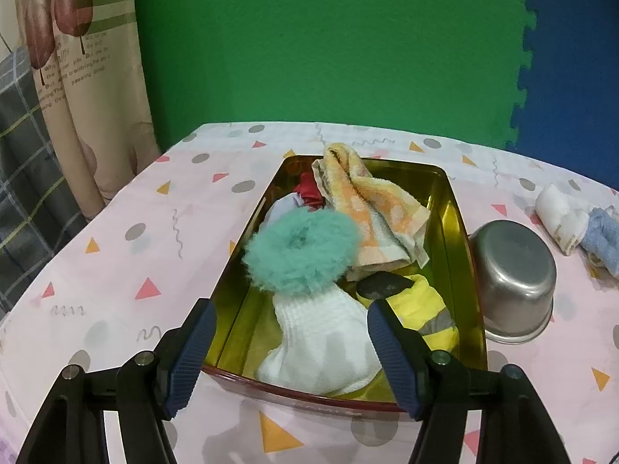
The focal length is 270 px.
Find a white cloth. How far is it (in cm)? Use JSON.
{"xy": [326, 352], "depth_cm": 14.8}
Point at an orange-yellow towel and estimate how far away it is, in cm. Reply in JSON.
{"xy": [390, 219], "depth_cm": 21.7}
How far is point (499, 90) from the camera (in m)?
0.316
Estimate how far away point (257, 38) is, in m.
0.412
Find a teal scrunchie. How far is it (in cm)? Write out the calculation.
Position in the image: (301, 253)
Edge pixels: (254, 284), (352, 221)
Size in pixels = √((352 − 254)² + (284 − 221)²) = 117 px
Actual size ≈ 8.3 cm
Depth = focal length × actual size / size in pixels = 270 × 8.3 / 117 = 19.2 cm
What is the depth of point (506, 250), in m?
0.177
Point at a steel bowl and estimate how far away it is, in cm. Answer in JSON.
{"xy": [516, 274], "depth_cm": 16.0}
